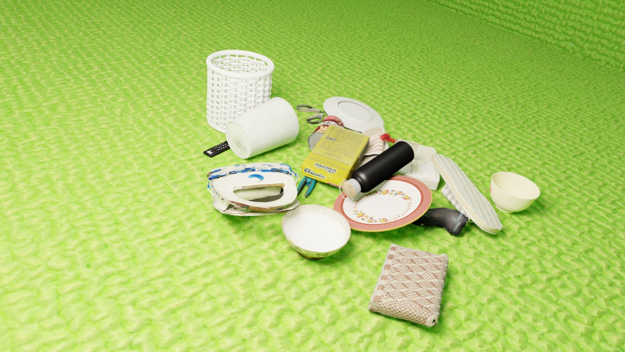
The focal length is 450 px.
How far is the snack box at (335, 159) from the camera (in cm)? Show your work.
Edges: (347, 128), (323, 182)
True span parallel to the image plane ~ 15.1 cm
Span in the image = sqrt((347 - 323)**2 + (182 - 128)**2) = 59 px
Depth = focal length * true span / span in the image = 450 * 15.1 / 59 = 115.2 cm
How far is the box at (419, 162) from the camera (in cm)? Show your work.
Edges: (397, 139), (435, 190)
True span parallel to the image plane ~ 17.6 cm
Span in the image = sqrt((435 - 397)**2 + (190 - 139)**2) = 64 px
Depth = focal length * true span / span in the image = 450 * 17.6 / 64 = 123.8 cm
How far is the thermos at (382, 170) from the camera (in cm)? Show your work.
Edges: (343, 193), (412, 147)
True span parallel to the image plane ~ 20.1 cm
Span in the image = sqrt((412 - 343)**2 + (193 - 147)**2) = 83 px
Depth = focal length * true span / span in the image = 450 * 20.1 / 83 = 109.0 cm
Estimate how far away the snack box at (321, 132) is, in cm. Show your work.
Edges: (307, 142), (340, 119)
True span parallel to the image plane ~ 11.5 cm
Span in the image = sqrt((340 - 307)**2 + (142 - 119)**2) = 40 px
Depth = focal length * true span / span in the image = 450 * 11.5 / 40 = 129.4 cm
